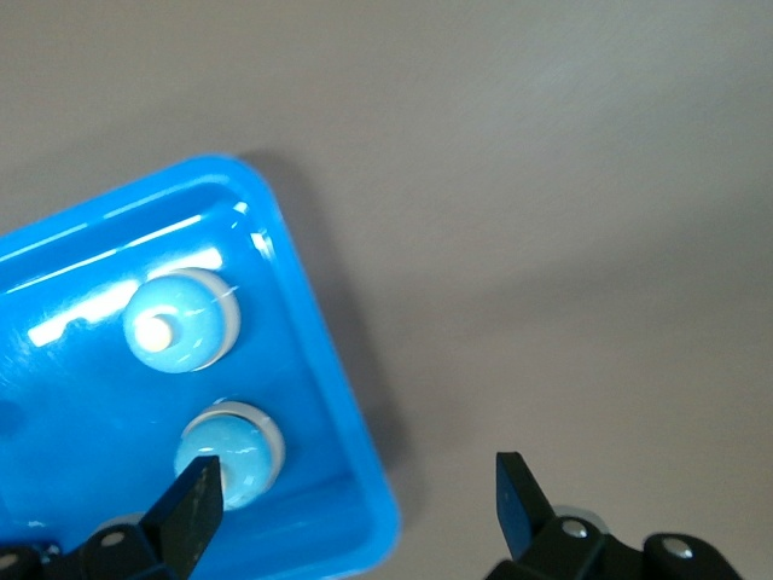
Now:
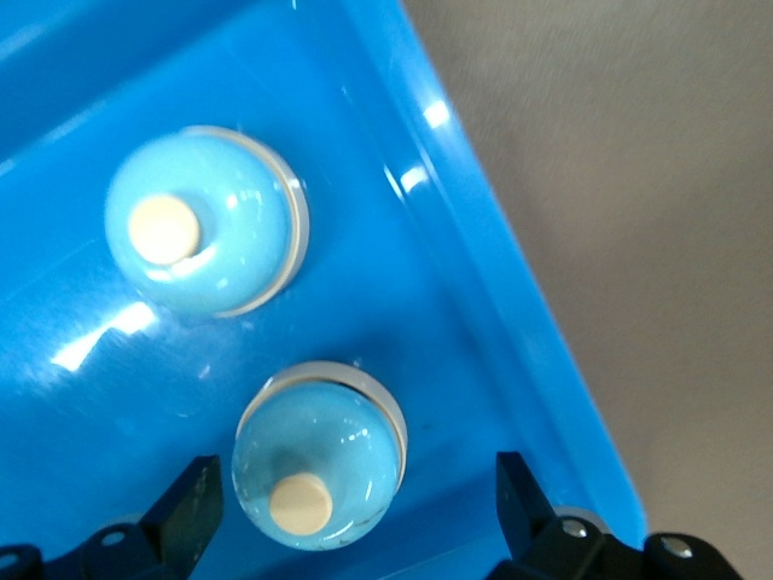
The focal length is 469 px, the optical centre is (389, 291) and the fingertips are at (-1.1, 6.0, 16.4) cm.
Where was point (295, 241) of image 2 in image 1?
[228, 333]
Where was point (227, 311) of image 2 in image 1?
[186, 371]
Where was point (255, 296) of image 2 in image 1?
[203, 363]
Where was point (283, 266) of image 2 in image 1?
[220, 348]
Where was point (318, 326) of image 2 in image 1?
[239, 380]
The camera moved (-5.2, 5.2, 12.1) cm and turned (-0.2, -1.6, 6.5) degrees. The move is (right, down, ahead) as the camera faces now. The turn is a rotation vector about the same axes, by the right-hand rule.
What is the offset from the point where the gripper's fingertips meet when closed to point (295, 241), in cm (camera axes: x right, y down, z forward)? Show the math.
Same point in image 1: (228, 333)
Lens distortion: small
With the camera's turn undone = (228, 333) rotated by (0.2, 1.6, -6.5) degrees = (248, 348)
Disparity in y = 348 - 241 = 107 px
Pixels from centre = 348 - 291 = 57 px
Depth = (focal length · move down - pixels from centre · move ahead) / disparity = (469 · 5.2 - 57 · 12.1) / 107 = (2438.8 - 689.7) / 107 = 1749.1 / 107 = 16.3 cm
Right of the camera = (x - centre x) · depth / focal length = (295 - 389) · 16.3 / 469 = -3.3 cm
Down from the camera = (y - centre y) · depth / focal length = (241 - 291) · 16.3 / 469 = -1.7 cm
From the fingertips = (right, down, depth) - fingertips = (-3.3, -1.7, 16.3) - (-1.1, 6.0, 16.4) = (-2.2, -7.7, -0.1) cm
Would closing now pinch that exact spot? no
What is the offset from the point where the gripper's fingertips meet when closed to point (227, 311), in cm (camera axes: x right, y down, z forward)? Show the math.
Same point in image 1: (186, 371)
Lens distortion: small
With the camera's turn undone = (186, 371) rotated by (0.2, 1.6, -6.5) degrees = (212, 390)
Disparity in y = 390 - 311 = 79 px
Pixels from centre = 390 - 291 = 99 px
Depth = (focal length · move down - pixels from centre · move ahead) / disparity = (469 · 5.2 - 99 · 12.1) / 79 = (2438.8 - 1197.9) / 79 = 1240.9 / 79 = 15.7 cm
Right of the camera = (x - centre x) · depth / focal length = (227 - 389) · 15.7 / 469 = -5.4 cm
Down from the camera = (y - centre y) · depth / focal length = (311 - 291) · 15.7 / 469 = 0.7 cm
From the fingertips = (right, down, depth) - fingertips = (-5.4, 0.7, 15.7) - (-1.1, 6.0, 16.4) = (-4.3, -5.3, -0.7) cm
Would closing now pinch that exact spot? no
